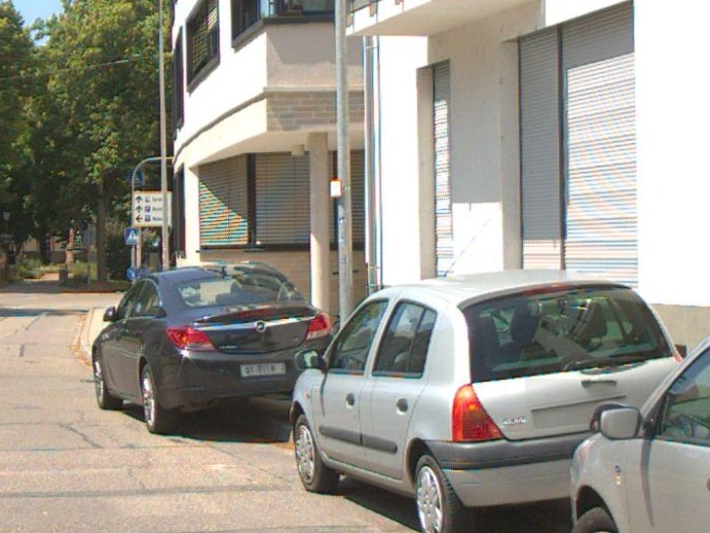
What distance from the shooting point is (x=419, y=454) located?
9.63m

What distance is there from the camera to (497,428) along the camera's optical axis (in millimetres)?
8981

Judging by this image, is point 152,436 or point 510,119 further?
point 510,119

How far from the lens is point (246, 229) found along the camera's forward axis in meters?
32.4

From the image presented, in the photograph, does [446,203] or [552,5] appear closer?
[552,5]

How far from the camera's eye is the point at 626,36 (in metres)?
14.5

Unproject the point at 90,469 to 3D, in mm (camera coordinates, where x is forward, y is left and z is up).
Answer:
(12926, 2071, -1522)

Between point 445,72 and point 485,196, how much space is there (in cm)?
218

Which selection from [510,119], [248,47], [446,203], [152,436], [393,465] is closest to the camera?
[393,465]

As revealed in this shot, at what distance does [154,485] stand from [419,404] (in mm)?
3298

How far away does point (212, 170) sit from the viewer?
35243 mm

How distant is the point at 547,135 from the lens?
1615cm

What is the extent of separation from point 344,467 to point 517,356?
2331mm

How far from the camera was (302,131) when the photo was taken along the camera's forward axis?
25927mm

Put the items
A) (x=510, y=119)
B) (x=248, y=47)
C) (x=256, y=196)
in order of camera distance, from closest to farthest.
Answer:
(x=510, y=119) → (x=248, y=47) → (x=256, y=196)

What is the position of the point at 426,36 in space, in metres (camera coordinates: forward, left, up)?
(18.14, -0.77, 2.37)

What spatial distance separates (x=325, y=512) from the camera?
425 inches

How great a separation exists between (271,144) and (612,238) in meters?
14.4

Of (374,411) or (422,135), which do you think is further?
(422,135)

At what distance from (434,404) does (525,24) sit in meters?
7.53

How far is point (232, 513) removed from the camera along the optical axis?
10647mm

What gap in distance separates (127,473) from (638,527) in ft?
21.1

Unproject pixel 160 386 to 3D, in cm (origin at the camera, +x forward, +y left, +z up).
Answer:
(1510, 177, -105)
